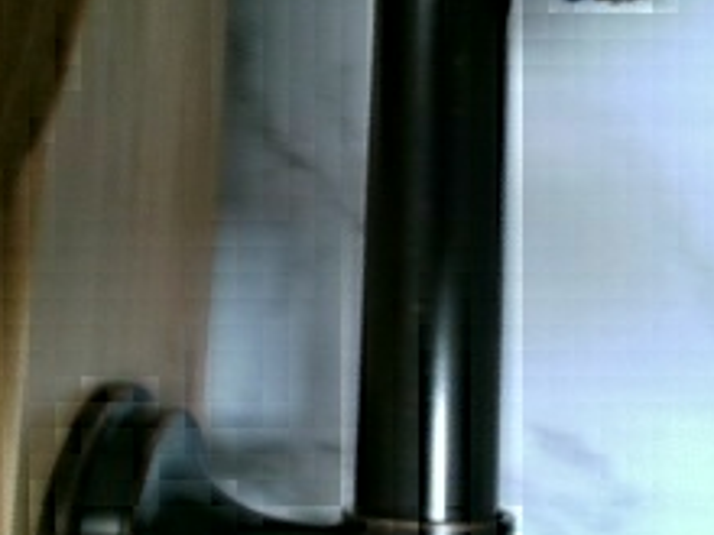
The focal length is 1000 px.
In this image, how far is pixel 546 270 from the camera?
8.61 inches

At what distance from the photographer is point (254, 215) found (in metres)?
0.23

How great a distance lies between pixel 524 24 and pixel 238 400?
0.11 meters

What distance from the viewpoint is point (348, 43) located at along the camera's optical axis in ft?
0.75

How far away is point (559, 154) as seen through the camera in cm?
22.1

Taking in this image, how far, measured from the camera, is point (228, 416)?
0.724ft

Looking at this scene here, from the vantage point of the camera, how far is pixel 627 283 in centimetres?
21.7

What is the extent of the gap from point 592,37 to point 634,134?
0.079ft

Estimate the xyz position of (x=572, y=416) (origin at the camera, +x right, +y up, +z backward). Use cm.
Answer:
(4.6, -3.2, -21.5)

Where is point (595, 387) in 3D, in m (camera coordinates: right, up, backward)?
(0.052, -0.026, -0.215)

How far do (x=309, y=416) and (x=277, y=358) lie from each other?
0.01m

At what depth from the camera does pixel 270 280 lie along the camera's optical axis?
22.3 cm

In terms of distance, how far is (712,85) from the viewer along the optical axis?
22.0 centimetres

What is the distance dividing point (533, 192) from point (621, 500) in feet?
0.23

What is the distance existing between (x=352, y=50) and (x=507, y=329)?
7.3 centimetres

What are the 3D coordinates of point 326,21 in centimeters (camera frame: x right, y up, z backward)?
(-0.7, 5.7, -22.9)

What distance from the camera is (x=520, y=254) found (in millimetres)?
219

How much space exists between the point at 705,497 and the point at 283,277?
4.01 inches
